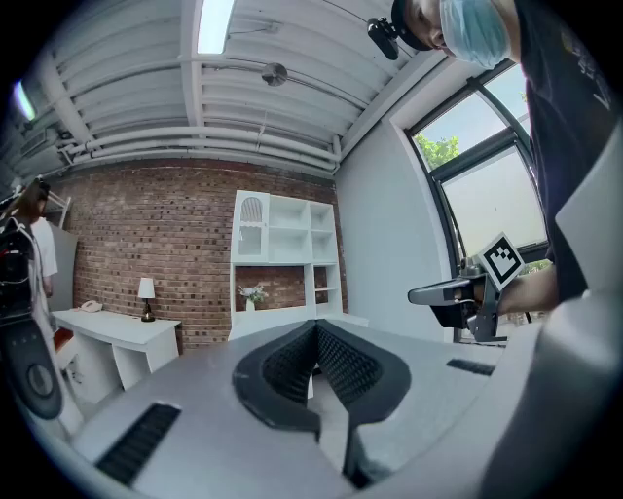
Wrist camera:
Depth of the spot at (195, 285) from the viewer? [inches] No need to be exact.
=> roughly 46 in
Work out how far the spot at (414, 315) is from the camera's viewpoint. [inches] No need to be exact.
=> roughly 42 in
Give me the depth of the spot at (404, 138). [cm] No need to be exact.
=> roughly 118 cm
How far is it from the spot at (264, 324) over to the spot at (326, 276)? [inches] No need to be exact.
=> roughly 34 in
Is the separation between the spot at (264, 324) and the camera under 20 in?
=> no
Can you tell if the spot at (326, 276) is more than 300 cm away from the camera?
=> no
